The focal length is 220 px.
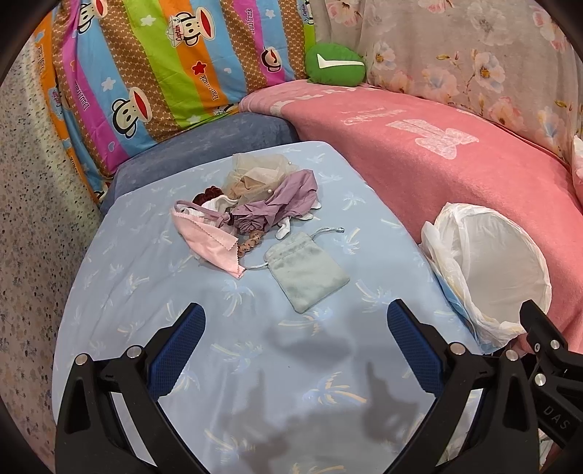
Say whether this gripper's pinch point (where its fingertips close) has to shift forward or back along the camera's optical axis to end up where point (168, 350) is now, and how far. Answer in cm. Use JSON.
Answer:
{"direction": "back", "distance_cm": 6.1}

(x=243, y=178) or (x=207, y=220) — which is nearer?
(x=207, y=220)

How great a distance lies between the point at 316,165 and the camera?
469mm

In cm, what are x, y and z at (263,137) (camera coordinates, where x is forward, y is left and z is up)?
(75.7, 12.1, 36.9)

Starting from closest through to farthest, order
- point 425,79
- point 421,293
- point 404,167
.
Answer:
point 421,293, point 404,167, point 425,79

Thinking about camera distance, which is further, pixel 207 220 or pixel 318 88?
pixel 318 88

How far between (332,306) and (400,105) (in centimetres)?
80.3

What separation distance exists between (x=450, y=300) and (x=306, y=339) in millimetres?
176

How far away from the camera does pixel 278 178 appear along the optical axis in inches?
13.52

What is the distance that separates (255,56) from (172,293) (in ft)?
3.683

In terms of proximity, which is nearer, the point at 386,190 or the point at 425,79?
the point at 386,190

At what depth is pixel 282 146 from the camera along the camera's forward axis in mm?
562

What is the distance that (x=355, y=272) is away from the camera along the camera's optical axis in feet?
0.885

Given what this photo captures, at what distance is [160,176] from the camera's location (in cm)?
59.7

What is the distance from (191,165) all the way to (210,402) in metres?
0.673

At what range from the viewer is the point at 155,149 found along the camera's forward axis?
2.564 ft

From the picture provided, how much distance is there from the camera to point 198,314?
99 mm

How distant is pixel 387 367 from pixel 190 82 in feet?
3.720

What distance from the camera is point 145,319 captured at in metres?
0.244

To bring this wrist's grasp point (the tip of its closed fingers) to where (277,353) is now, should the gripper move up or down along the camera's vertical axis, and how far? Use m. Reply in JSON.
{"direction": "down", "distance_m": 0.085}

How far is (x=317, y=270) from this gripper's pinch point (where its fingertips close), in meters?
0.141

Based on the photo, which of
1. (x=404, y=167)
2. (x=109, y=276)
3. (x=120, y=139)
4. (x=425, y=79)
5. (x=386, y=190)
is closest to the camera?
(x=109, y=276)

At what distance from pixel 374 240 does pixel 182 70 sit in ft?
3.316

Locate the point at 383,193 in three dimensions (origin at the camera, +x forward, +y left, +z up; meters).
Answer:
(0.536, -0.222, 0.114)

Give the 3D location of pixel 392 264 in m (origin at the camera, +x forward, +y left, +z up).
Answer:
(0.270, -0.124, -0.034)

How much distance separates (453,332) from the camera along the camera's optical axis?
192 millimetres

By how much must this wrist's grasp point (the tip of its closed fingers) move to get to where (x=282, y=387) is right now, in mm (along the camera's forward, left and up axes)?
(54, 14, -111)
